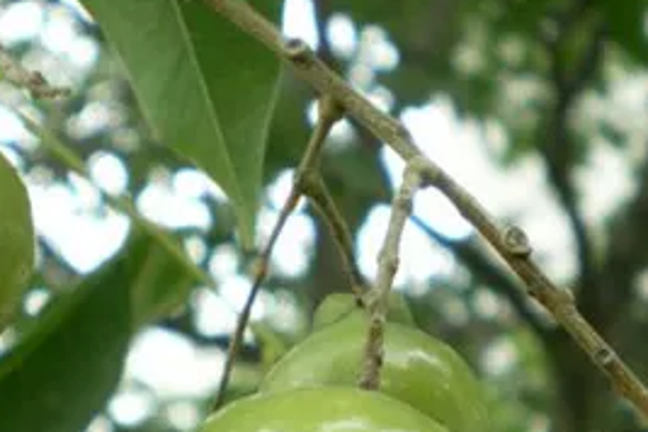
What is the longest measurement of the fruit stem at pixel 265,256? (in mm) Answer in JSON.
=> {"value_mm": 20}
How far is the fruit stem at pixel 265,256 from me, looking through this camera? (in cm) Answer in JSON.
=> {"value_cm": 19.4}
